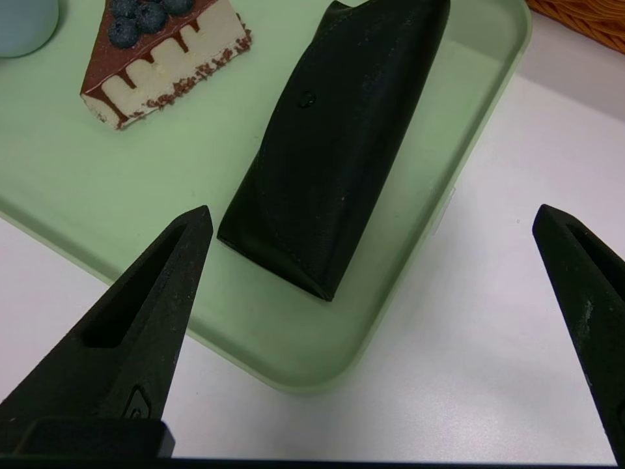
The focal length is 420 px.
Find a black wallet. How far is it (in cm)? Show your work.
Pixel: (301, 207)
Edge pixels: (279, 100), (396, 154)
Apparent size = sqrt((396 - 279)^2 + (154 - 100)^2) = 129 px
Actual size: about 6.7 cm
Depth = focal length * actual size / apparent size = 420 * 6.7 / 129 = 21.8 cm
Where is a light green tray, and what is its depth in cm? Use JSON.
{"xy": [89, 184], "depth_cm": 24.5}
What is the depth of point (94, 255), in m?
0.234
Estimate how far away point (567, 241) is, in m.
0.100
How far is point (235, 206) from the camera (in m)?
0.221
